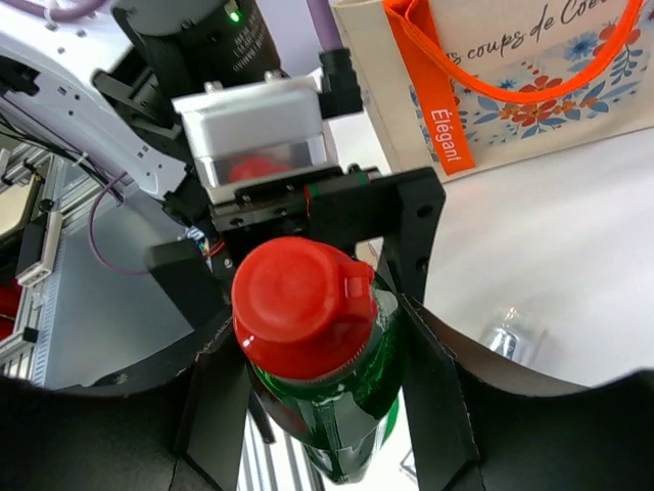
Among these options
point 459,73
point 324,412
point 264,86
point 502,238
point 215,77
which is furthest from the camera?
point 502,238

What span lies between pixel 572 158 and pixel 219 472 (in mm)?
525

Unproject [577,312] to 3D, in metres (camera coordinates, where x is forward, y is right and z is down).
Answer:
(0.398, 0.248, 0.063)

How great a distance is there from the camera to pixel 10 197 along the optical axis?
118.1 cm

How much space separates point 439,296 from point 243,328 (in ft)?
1.339

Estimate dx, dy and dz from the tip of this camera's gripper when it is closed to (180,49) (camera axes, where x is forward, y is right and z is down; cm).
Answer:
(2.6, -6.5, -10.8)

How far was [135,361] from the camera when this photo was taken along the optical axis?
625 millimetres

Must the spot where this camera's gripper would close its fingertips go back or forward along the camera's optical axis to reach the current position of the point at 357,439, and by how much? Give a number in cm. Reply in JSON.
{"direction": "back", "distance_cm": 3.1}

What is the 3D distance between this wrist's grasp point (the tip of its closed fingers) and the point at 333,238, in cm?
6.1

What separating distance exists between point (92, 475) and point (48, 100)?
506mm

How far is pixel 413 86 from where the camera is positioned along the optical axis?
41.0 centimetres

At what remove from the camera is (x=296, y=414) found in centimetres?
10.8

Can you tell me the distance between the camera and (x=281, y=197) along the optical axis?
17.9 cm

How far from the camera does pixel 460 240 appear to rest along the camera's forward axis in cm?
48.9

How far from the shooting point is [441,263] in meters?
0.486

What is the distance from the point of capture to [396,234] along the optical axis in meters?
0.196

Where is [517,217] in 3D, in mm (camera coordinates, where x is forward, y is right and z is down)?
(473, 221, -39)

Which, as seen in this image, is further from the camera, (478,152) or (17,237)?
(17,237)

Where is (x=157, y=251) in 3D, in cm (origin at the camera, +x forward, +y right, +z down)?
(16.5, -7.1, 0.1)

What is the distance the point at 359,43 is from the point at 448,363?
388mm

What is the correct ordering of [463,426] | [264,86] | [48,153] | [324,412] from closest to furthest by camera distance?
[463,426], [324,412], [264,86], [48,153]

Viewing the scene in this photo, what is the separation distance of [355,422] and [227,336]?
44 mm

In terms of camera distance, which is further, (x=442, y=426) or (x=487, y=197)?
(x=487, y=197)

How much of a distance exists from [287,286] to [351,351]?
0.019 metres

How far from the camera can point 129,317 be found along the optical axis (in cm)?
68.1

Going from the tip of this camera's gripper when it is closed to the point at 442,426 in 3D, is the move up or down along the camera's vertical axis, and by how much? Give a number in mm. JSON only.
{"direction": "down", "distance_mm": 17}
